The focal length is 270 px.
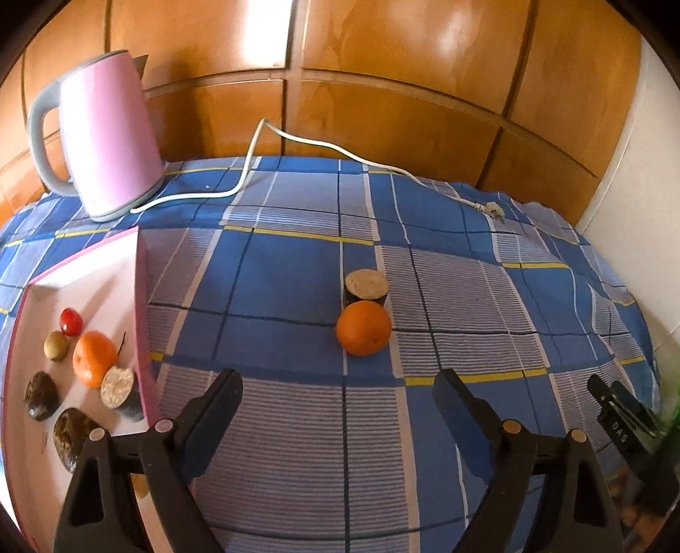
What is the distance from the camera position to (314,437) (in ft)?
0.472

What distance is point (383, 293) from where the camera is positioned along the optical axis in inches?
8.13

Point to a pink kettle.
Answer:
(106, 143)

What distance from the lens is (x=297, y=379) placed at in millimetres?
172

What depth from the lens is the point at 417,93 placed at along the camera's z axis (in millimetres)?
359

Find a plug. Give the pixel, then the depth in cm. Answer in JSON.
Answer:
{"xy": [495, 212], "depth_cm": 37.1}

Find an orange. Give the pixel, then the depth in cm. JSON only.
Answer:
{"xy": [364, 328], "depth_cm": 17.3}

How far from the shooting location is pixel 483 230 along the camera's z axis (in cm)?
32.5

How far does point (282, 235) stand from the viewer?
276 millimetres

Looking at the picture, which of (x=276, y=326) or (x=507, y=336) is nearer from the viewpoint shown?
(x=276, y=326)

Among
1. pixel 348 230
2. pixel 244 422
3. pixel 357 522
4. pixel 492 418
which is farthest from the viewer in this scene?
pixel 348 230

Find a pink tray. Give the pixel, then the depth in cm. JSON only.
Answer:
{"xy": [141, 298], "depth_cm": 17.3}

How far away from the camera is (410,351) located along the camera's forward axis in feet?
0.664

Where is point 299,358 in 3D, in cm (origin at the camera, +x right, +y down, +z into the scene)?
(-2.9, 5.9, 18.4)

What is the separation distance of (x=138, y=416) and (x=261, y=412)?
89 millimetres

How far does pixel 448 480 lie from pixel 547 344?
19.8 centimetres

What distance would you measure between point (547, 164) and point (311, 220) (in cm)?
54.6

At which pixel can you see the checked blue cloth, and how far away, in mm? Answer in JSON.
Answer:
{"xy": [297, 263], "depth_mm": 252}

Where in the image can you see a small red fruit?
(71, 321)

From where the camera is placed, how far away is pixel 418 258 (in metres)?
0.285

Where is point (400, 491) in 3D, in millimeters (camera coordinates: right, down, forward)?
(38, 133, 121)

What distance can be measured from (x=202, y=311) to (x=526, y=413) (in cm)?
29.4

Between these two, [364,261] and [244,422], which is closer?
[244,422]
